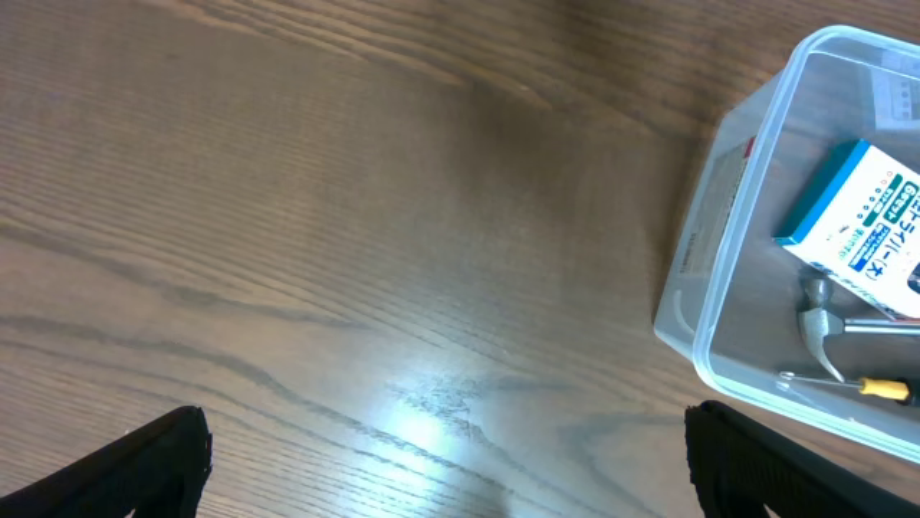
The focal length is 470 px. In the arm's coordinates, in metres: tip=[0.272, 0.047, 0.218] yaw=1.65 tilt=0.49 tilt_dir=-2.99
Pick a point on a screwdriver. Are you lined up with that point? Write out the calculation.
Screwdriver: at (893, 389)
Where the gripper would land: (474, 319)
Gap right in the image: about 0.274 m
Gap up in the image: about -0.040 m
Image right, in the arm's axes = (cos(yaw), sin(yaw)) = (cos(1.65), sin(1.65)) = (-0.079, 0.997)
Image up, in the arm's axes = (-sin(yaw), cos(yaw)) = (-0.997, -0.079)
Move = gap right * image right + gap up * image up = 0.274 * (-0.079, 0.997) + (-0.040) * (-0.997, -0.079) = (0.018, 0.276) m
Goal = tip + move = (0.272, 0.047) + (0.018, 0.276) = (0.290, 0.323) m
Length of the move = sqrt(0.018^2 + 0.276^2) = 0.277 m
Lined up (within 0.02 m)? 0.277 >= 0.02, so no
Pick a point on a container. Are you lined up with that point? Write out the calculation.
Container: at (841, 95)
Where the gripper would land: (474, 319)
Gap right in the image: about 0.231 m
Gap up in the image: about 0.147 m
Image right, in the arm's axes = (cos(yaw), sin(yaw)) = (cos(1.65), sin(1.65)) = (-0.079, 0.997)
Image up, in the arm's axes = (-sin(yaw), cos(yaw)) = (-0.997, -0.079)
Move = gap right * image right + gap up * image up = 0.231 * (-0.079, 0.997) + 0.147 * (-0.997, -0.079) = (-0.165, 0.219) m
Goal = tip + move = (0.272, 0.047) + (-0.165, 0.219) = (0.107, 0.266) m
Length of the move = sqrt((-0.165)^2 + 0.219^2) = 0.274 m
Lined up (within 0.02 m)? 0.274 >= 0.02, so no
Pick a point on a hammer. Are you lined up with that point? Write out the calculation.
Hammer: at (822, 324)
Where the gripper would land: (474, 319)
Gap right in the image: about 0.234 m
Gap up in the image: about 0.001 m
Image right, in the arm's axes = (cos(yaw), sin(yaw)) = (cos(1.65), sin(1.65)) = (-0.079, 0.997)
Image up, in the arm's axes = (-sin(yaw), cos(yaw)) = (-0.997, -0.079)
Move = gap right * image right + gap up * image up = 0.234 * (-0.079, 0.997) + 0.001 * (-0.997, -0.079) = (-0.019, 0.233) m
Goal = tip + move = (0.272, 0.047) + (-0.019, 0.233) = (0.253, 0.280) m
Length of the move = sqrt((-0.019)^2 + 0.233^2) = 0.234 m
Lined up (within 0.02 m)? 0.234 >= 0.02, so no
